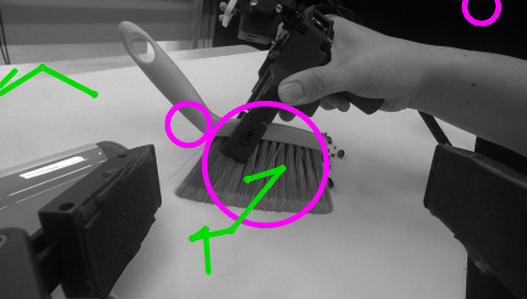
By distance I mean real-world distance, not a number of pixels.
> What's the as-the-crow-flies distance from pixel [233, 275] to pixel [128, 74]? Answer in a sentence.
The actual distance between pixel [233, 275] and pixel [128, 74] is close to 13.8 inches.
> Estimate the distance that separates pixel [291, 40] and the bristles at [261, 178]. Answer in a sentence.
distance from pixel [291, 40] to the bristles at [261, 178] is roughly 4.6 inches
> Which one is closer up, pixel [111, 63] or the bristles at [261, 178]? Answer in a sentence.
Of pixel [111, 63] and the bristles at [261, 178], the one in front from the camera's view is the bristles at [261, 178].
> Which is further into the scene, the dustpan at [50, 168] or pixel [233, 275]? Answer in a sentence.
Measured from the camera, the farther of the dustpan at [50, 168] and pixel [233, 275] is the dustpan at [50, 168].
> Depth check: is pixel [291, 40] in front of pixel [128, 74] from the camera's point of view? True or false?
true
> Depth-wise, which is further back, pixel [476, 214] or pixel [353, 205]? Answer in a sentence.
Comparing pixel [476, 214] with pixel [353, 205], the object at greater depth is pixel [353, 205].
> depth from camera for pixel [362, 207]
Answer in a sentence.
The depth at pixel [362, 207] is 10.8 inches.
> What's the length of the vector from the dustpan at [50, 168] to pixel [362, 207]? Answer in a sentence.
distance from the dustpan at [50, 168] to pixel [362, 207] is roughly 11.2 inches
